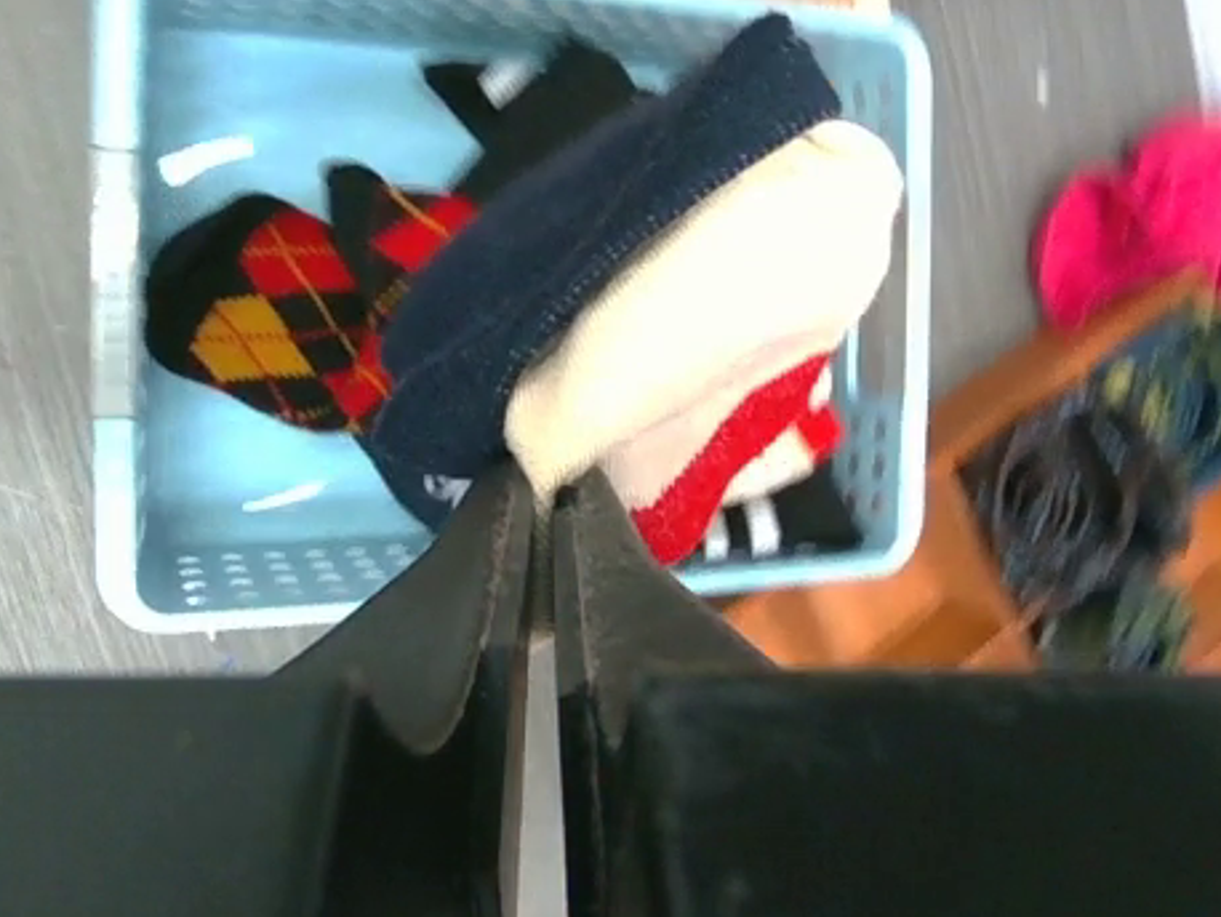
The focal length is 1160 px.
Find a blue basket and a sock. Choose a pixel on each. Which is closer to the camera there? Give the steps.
Blue basket: at (262, 41), depth ≈ 42.0 cm
Sock: at (521, 270), depth ≈ 14.2 cm
Comparison: 14.2 < 42.0
Closer: sock
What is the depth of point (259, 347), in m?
0.423
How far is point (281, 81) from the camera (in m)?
0.425
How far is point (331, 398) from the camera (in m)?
0.434
